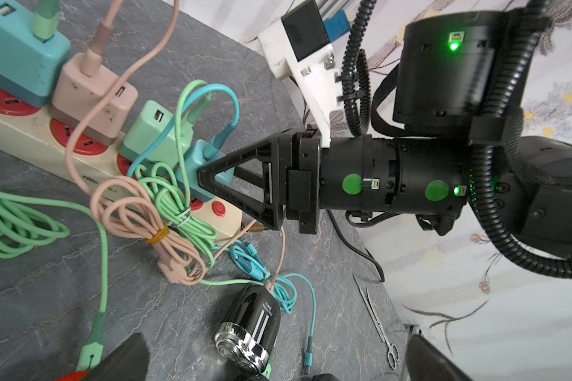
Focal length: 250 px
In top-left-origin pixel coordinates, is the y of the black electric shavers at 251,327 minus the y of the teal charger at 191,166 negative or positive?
Positive.
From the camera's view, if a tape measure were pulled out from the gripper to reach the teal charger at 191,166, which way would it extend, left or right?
Left.
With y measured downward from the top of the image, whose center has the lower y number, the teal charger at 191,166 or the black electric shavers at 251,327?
The teal charger.
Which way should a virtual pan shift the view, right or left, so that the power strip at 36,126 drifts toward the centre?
Left.
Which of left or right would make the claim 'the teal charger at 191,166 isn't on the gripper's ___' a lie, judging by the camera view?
Left.
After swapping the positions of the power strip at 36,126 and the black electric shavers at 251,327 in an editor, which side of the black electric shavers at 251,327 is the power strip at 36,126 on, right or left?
Right.
